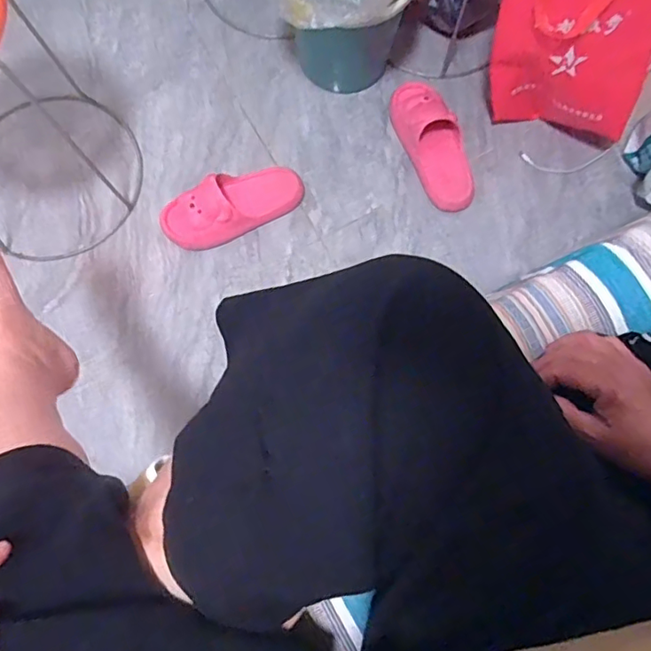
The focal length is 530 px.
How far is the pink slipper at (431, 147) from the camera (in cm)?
103.1
